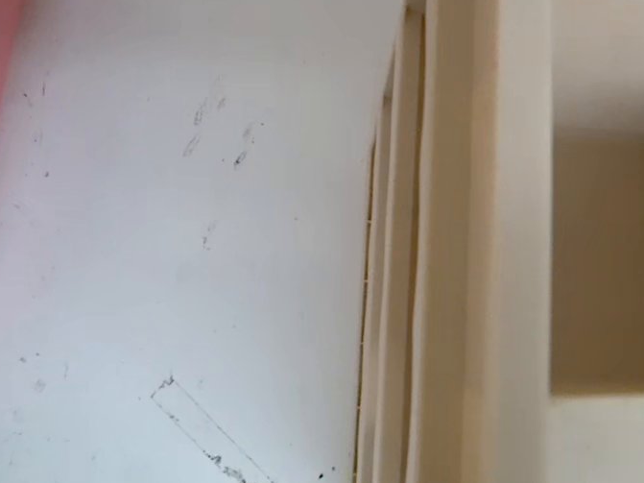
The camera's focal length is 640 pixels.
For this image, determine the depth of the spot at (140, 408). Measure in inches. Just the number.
13.7
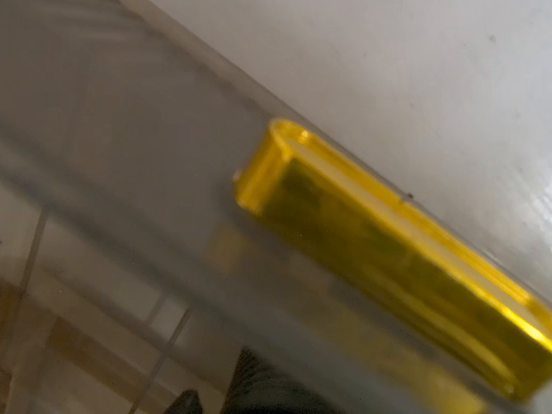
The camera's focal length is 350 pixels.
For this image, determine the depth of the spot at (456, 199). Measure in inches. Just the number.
3.6
